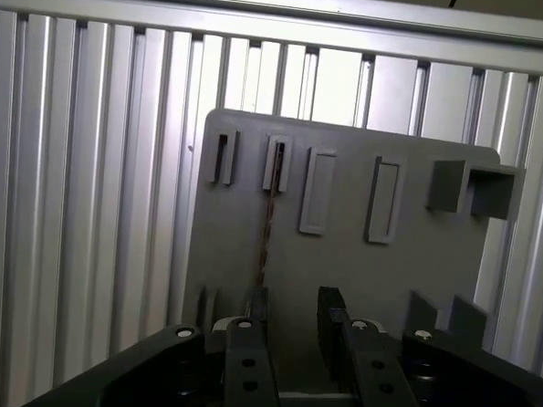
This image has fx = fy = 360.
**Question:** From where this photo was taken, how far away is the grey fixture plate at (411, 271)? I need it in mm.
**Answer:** 256 millimetres

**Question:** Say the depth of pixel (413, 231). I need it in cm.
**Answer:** 25.3 centimetres

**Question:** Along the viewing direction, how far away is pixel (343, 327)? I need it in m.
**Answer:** 0.113 metres

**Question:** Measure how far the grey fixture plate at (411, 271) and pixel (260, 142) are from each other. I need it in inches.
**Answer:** 5.5 inches

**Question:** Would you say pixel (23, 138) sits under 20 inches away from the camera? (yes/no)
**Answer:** Yes

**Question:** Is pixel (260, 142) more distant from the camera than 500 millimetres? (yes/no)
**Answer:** No

